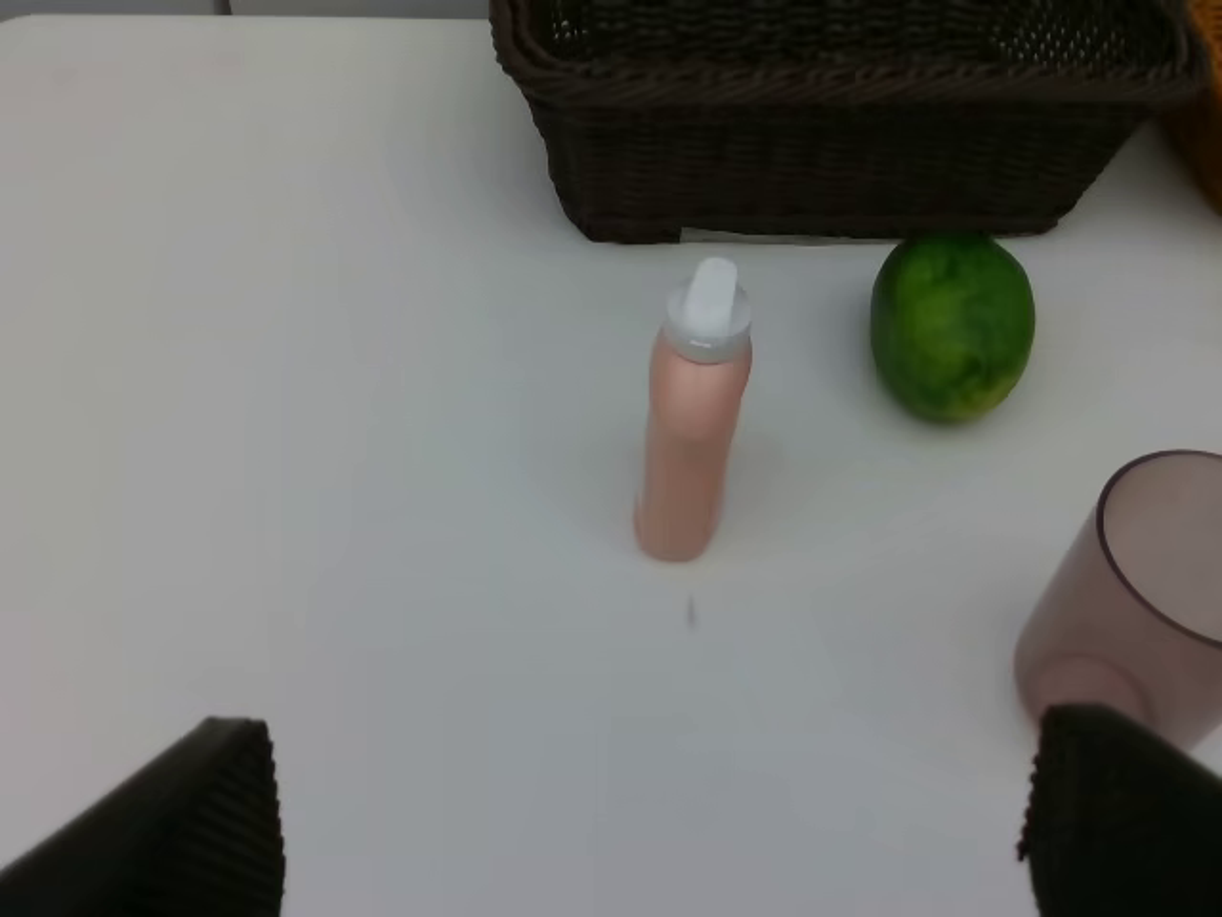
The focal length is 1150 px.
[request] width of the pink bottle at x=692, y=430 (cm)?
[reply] 2.8 cm
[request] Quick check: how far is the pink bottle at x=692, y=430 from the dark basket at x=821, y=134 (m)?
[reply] 0.177 m
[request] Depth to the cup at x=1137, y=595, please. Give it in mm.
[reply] 320 mm
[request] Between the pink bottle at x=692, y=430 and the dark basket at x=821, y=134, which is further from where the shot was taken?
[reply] The dark basket
